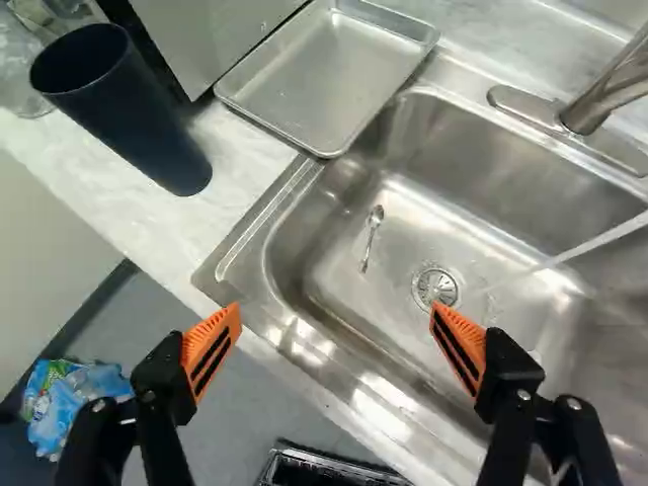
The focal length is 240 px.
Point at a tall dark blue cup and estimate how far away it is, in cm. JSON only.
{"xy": [127, 113], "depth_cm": 20.7}
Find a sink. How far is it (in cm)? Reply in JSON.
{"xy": [295, 335], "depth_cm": 27.4}
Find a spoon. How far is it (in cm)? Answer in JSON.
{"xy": [372, 236], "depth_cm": 52.2}
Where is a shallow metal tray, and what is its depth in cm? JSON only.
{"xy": [319, 76], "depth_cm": 39.5}
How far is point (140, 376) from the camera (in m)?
0.104
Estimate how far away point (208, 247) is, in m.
0.313
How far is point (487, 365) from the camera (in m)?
0.114
